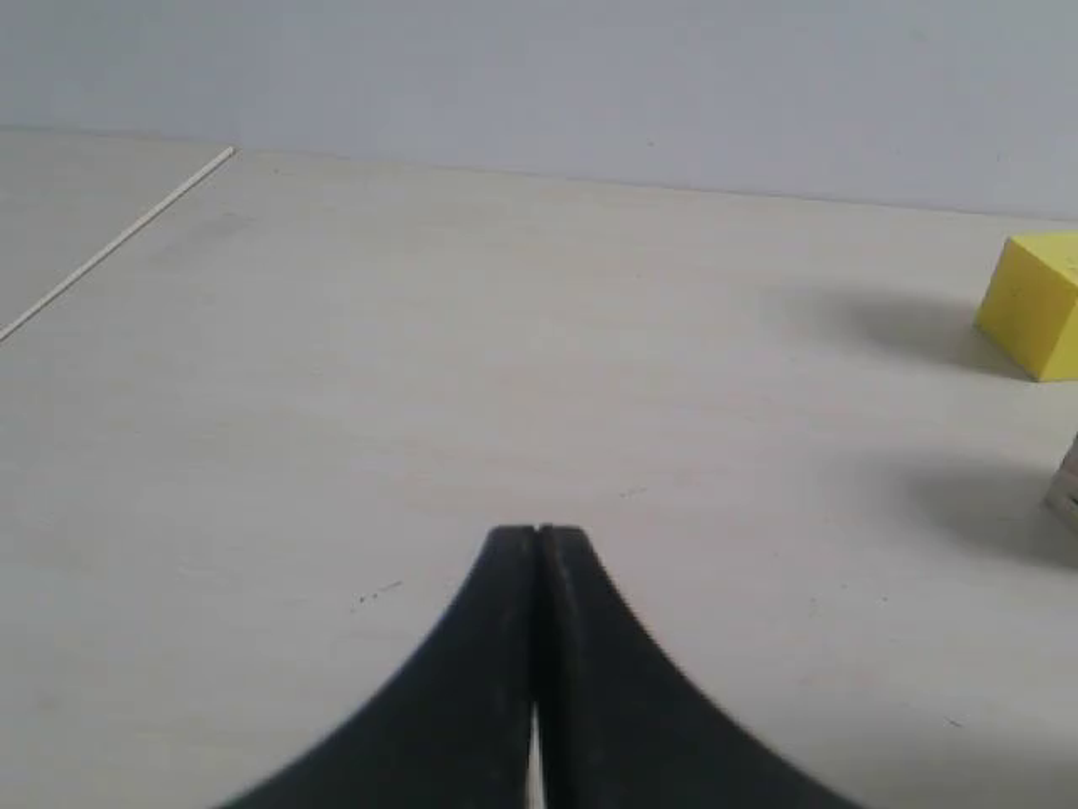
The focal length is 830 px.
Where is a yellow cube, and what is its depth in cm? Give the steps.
Location: (1038, 302)
Edge pixels: (1026, 233), (1026, 371)
Apparent size = 371 - 233 = 138 px
True size ≈ 7.7 cm
Depth = focal length * true size / apparent size = 830 * 7.7 / 138 = 46.3 cm
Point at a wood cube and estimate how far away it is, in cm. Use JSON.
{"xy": [1065, 481], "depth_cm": 37.3}
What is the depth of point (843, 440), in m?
0.414
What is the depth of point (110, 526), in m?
0.358
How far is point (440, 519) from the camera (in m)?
0.365
